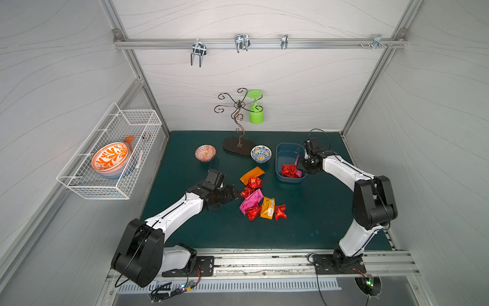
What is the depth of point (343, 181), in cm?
60.4
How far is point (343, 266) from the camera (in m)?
0.687
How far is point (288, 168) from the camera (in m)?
1.006
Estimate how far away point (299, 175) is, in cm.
100.3
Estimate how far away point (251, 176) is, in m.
1.002
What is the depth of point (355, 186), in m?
0.513
